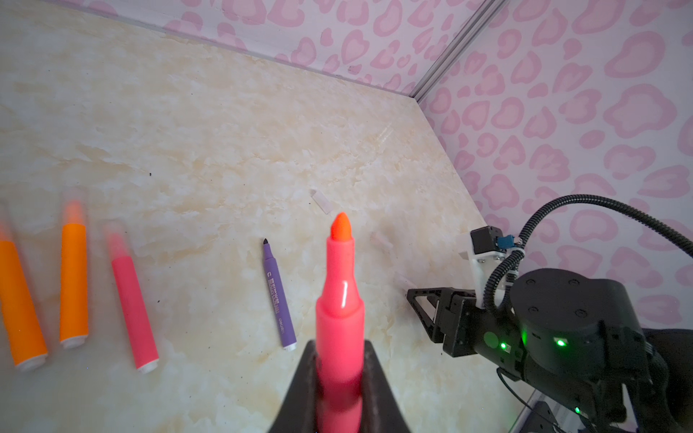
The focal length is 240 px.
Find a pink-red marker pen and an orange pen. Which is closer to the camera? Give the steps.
Pink-red marker pen: at (340, 310), depth ≈ 6.7 cm
Orange pen: at (73, 265), depth ≈ 20.7 cm
Comparison: 6.7 < 20.7
Answer: pink-red marker pen
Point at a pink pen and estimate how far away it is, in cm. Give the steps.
Position in the image: (143, 345)
Opposite edges: (113, 221), (149, 371)
Size in pixels = √((149 − 113)² + (371 − 221)²) = 154 px
Physical size ≈ 14.0 cm
Depth = focal length × physical size / size in pixels = 240 × 14.0 / 154 = 21.8 cm
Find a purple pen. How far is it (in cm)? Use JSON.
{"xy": [280, 305], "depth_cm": 27.6}
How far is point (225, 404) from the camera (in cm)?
22.5
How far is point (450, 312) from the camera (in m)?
0.287
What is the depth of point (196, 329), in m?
0.238
